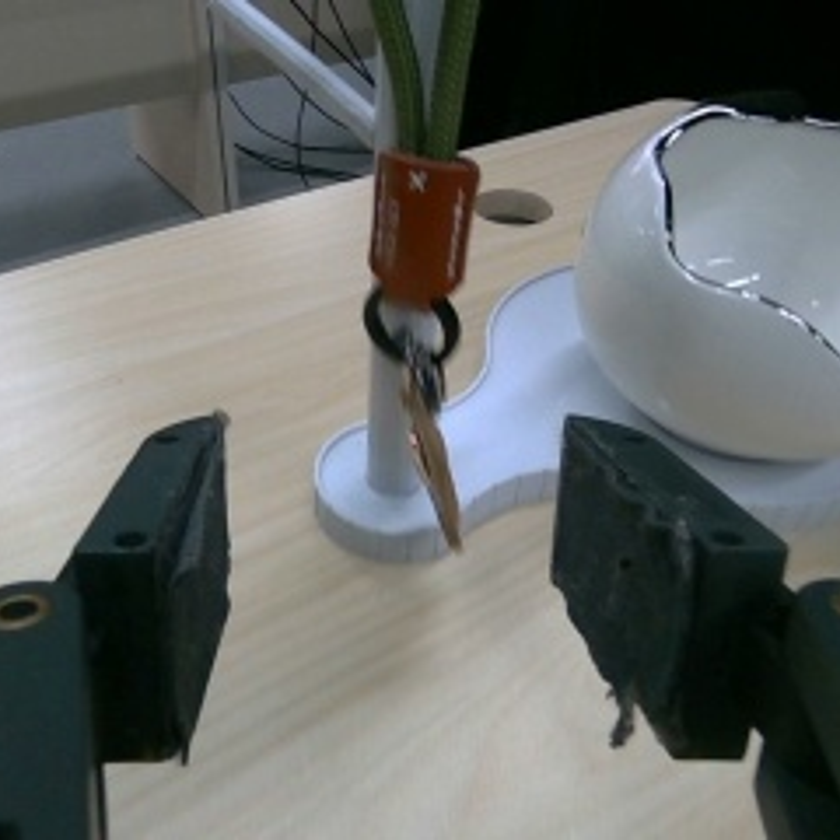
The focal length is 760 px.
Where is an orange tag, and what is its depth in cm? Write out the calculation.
Pixel: (421, 187)
Opposite edges: (413, 306), (428, 163)
Apparent span = √((428 − 413)² + (306 − 163)²) = 144 px
Real span ≈ 3.6 cm
Depth = focal length × real span ÷ apparent span = 760 × 3.6 ÷ 144 = 19.0 cm
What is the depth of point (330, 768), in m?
0.208
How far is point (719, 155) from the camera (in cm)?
27.1
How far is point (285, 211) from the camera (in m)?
0.459
